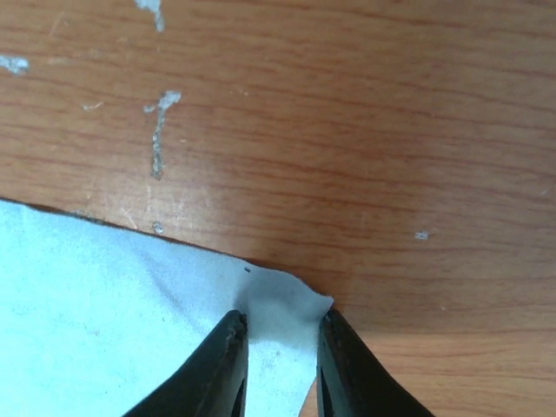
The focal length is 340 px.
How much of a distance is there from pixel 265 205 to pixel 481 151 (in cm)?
4.8

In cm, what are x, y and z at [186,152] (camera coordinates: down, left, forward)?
(-1.2, 2.0, 7.6)

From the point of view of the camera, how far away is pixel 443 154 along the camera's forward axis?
0.071 m

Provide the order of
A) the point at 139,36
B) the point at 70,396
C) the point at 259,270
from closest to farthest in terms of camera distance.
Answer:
1. the point at 139,36
2. the point at 259,270
3. the point at 70,396

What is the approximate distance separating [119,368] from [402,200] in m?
0.103

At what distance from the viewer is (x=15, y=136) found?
78 mm

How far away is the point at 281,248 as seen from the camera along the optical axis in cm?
8.5

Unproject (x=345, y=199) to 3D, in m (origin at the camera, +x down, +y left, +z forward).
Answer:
(-0.002, -0.015, 0.077)

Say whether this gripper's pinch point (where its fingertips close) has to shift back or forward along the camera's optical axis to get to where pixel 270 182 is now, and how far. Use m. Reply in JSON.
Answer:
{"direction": "back", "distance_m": 0.018}

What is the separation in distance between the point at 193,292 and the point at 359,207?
5.0 centimetres

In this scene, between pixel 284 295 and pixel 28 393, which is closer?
pixel 284 295

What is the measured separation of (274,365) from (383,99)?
8.0cm

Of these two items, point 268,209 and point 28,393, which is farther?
point 28,393

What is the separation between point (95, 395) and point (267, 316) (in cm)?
7.8

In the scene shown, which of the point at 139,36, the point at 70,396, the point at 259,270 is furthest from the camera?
the point at 70,396

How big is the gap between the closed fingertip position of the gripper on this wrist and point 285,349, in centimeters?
0.9

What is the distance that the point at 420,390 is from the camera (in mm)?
104

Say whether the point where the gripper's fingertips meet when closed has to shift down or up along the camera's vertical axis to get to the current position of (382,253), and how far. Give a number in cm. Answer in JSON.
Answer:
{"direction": "up", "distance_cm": 2.1}

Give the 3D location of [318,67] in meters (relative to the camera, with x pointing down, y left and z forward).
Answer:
(-0.027, -0.008, 0.065)

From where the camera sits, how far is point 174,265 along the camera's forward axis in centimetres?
9.0

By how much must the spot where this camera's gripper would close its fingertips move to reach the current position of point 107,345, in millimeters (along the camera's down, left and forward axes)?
(11, 55, 10)

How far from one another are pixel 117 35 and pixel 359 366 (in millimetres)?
79

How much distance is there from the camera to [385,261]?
0.275ft

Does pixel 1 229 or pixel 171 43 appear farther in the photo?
pixel 1 229

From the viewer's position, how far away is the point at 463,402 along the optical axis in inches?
4.13

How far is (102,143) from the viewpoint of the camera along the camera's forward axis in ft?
0.251

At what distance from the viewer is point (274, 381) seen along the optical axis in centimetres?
10.5
